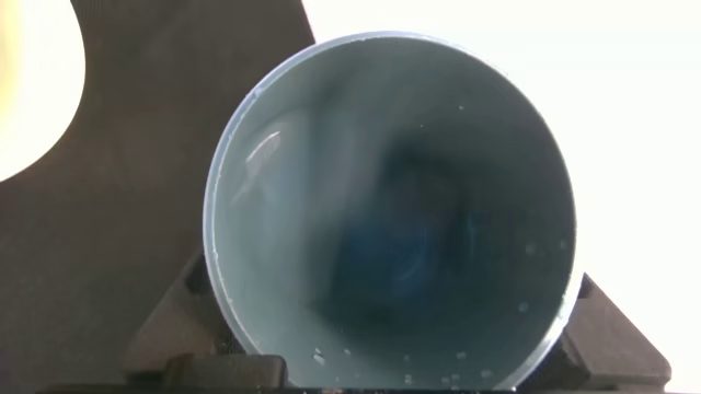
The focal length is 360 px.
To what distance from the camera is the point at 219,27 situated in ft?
0.900

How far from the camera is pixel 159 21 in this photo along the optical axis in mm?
232

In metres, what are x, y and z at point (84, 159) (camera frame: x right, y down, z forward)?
(-0.156, -0.025, 0.208)

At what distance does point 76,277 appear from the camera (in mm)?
215

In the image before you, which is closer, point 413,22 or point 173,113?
point 173,113

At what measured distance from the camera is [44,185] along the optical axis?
0.193 m

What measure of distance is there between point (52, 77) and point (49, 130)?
1.8cm

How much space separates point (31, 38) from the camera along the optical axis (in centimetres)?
10.5

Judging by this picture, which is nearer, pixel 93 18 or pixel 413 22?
pixel 93 18

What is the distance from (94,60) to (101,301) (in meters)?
0.151

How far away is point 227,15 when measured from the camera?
27.9 cm

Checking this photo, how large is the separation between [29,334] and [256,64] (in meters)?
0.250

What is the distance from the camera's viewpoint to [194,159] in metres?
0.276

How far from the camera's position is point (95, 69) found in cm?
20.5

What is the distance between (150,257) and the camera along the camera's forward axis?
25.8 centimetres

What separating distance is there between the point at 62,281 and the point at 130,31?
158 millimetres

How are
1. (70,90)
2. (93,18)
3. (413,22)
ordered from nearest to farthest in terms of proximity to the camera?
(70,90)
(93,18)
(413,22)

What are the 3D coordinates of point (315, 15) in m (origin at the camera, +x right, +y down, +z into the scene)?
(-0.032, -0.187, 0.357)

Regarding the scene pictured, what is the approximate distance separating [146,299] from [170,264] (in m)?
0.029

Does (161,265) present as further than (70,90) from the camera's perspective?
Yes

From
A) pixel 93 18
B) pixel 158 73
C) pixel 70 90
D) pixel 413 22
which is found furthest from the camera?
pixel 413 22

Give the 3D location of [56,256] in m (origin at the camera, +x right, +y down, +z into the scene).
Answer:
(-0.170, 0.032, 0.205)

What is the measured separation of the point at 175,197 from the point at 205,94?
0.082m
